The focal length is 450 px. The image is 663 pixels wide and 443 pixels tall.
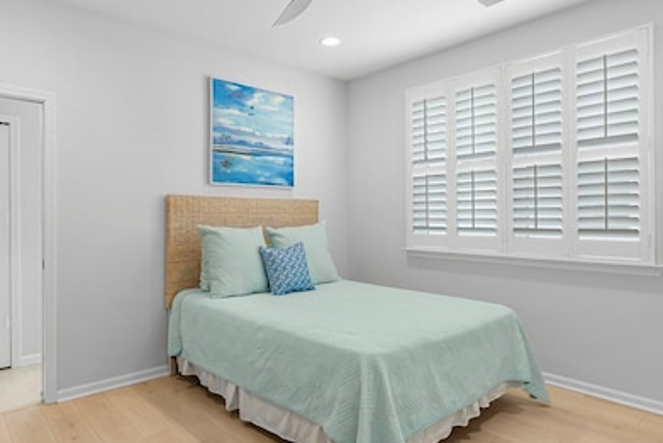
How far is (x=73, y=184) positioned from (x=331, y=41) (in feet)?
7.41

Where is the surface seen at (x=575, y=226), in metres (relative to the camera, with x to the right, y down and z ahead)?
(1.67, 0.03, 3.16)

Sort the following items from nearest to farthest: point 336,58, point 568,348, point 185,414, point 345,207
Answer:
point 185,414 → point 568,348 → point 336,58 → point 345,207

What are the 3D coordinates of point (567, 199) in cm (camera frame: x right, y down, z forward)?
(163, -15, 319)

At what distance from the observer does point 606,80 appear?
9.94 ft

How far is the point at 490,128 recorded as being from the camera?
3.62 metres

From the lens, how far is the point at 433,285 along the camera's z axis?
13.3 feet

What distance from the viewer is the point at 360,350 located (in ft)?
6.64

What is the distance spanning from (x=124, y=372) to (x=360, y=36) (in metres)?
3.14

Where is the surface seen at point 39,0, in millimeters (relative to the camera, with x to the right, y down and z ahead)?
(-1910, -1442, 2841)

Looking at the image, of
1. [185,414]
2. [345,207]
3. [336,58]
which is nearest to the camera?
[185,414]

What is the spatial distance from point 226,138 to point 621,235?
2.97 metres

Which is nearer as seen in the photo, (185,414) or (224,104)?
(185,414)

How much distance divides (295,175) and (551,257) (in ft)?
7.56

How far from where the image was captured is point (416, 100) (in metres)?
4.17

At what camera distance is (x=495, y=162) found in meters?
3.58

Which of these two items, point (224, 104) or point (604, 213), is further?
point (224, 104)

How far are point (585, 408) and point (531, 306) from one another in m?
0.75

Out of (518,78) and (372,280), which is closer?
(518,78)

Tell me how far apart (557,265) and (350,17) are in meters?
2.32

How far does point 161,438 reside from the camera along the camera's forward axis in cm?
246

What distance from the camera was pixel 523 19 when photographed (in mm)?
3352

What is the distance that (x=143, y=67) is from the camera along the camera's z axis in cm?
331
